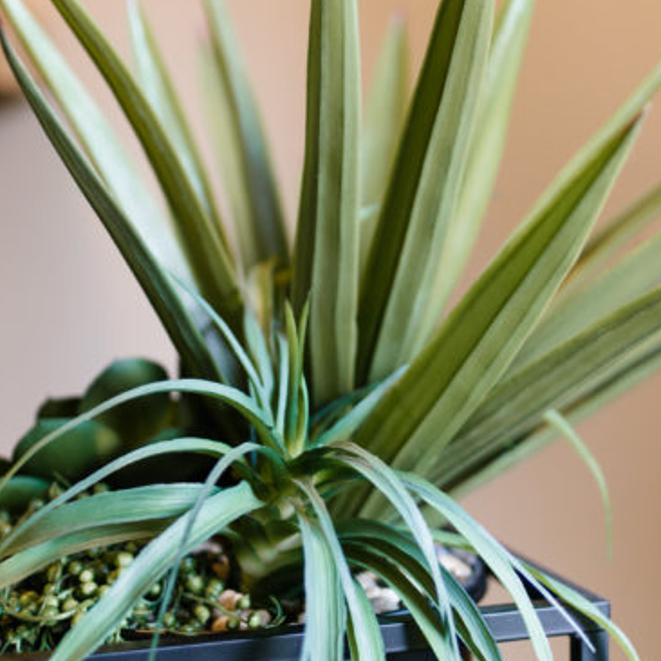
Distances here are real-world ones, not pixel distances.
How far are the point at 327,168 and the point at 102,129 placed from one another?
20 cm

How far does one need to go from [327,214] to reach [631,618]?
56 centimetres

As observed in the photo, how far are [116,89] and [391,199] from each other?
16 centimetres

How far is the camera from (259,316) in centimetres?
72

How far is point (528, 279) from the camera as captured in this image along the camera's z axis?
559 mm

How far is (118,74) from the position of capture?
2.08 ft

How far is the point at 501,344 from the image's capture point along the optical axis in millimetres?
574

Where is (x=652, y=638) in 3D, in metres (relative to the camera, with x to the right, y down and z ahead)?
(0.28, 0.27, 1.00)

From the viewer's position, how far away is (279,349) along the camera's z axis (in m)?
0.68

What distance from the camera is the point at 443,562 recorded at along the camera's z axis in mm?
652

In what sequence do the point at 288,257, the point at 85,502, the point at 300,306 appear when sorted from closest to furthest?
the point at 85,502, the point at 300,306, the point at 288,257

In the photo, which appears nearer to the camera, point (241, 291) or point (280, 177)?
point (241, 291)

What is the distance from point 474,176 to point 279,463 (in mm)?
327

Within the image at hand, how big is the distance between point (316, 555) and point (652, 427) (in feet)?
1.88

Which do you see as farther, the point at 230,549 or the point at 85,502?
the point at 230,549

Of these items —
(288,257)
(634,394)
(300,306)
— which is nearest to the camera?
(300,306)

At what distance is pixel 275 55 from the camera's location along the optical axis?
3.45 ft

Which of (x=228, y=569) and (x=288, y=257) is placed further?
(x=288, y=257)

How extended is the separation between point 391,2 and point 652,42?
0.24m

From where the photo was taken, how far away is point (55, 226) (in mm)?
1040

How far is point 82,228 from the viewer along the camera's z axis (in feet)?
3.43

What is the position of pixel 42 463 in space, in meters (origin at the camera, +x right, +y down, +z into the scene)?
(-0.16, 0.07, 0.67)

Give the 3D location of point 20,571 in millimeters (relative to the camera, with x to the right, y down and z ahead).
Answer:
(-136, 106, 520)
